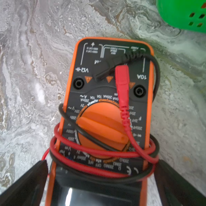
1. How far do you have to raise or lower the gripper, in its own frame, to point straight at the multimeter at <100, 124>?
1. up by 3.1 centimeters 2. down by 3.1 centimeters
1. up by 3.1 centimeters
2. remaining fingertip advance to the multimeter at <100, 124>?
1.2 centimeters.
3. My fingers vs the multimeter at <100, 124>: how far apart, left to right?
Left by 0.2 centimeters.
